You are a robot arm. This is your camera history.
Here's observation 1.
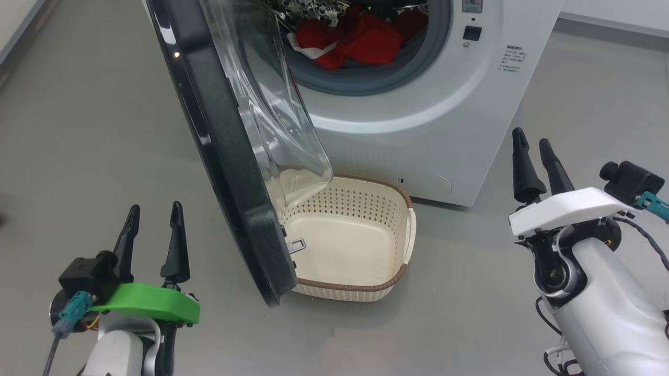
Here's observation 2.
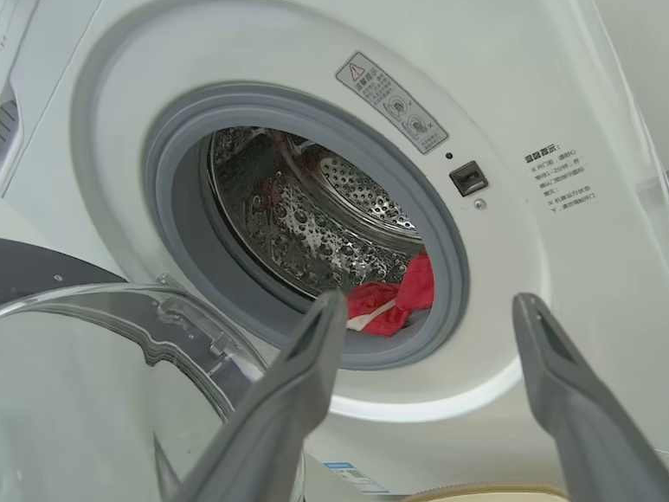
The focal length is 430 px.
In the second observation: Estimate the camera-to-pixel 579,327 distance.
about 29.5 cm
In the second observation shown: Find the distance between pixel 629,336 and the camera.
about 28.1 cm
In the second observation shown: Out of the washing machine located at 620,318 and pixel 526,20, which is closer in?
pixel 526,20
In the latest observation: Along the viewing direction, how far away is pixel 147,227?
about 46.8 cm
